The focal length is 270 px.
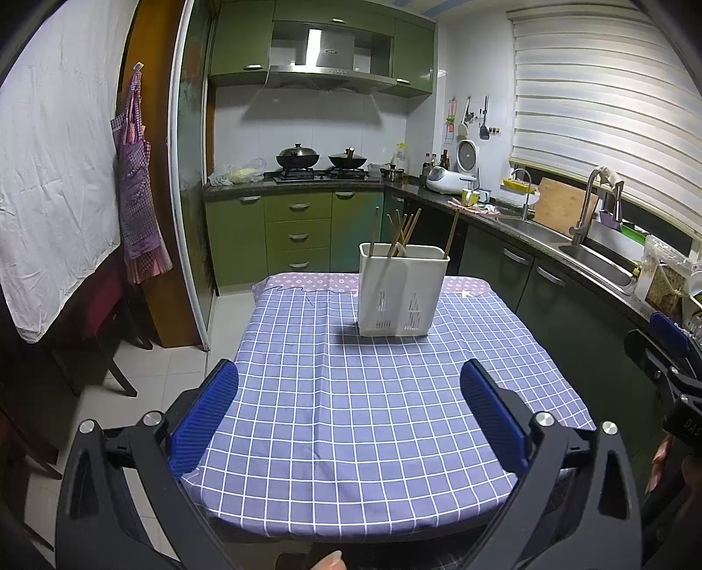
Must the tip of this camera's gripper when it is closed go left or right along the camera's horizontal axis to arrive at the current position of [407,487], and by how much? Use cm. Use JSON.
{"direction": "right", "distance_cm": 6.8}

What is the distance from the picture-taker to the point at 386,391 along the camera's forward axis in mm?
378

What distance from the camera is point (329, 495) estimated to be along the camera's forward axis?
0.233 m

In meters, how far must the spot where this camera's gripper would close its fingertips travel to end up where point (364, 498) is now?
0.224

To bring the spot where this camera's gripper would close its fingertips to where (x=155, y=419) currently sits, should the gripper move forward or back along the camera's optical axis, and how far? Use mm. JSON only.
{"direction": "back", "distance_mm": 69}

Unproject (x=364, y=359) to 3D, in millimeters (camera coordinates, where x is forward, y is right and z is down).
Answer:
(438, 27, 120)

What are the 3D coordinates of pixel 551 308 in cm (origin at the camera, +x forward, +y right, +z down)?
(79.1, 75.4, 7.7)

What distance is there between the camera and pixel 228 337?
1525mm

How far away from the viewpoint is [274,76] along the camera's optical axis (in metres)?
1.444

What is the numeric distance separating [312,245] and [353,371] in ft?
5.361

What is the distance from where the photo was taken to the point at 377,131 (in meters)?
2.185

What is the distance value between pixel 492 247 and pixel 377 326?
0.858 meters

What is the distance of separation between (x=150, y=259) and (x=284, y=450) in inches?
47.50

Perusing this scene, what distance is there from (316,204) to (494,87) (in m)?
1.583

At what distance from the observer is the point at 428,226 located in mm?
1496

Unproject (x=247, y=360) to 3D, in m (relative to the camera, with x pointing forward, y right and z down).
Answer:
(0.416, -0.167, 0.122)

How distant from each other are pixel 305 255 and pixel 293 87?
1.437 metres

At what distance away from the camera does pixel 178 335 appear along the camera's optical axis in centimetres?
134.8

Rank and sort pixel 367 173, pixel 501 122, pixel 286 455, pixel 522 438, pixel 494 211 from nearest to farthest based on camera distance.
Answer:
pixel 522 438
pixel 286 455
pixel 494 211
pixel 501 122
pixel 367 173

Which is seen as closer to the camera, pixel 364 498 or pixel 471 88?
pixel 364 498

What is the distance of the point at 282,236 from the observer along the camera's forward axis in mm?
1845

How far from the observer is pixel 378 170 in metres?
2.203

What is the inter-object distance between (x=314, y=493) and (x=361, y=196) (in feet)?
6.171

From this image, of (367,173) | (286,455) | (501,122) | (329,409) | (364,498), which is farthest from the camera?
(367,173)

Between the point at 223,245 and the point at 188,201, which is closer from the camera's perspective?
the point at 188,201

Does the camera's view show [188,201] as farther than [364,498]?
Yes

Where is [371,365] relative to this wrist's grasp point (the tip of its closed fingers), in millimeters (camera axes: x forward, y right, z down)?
(295, 38, 92)
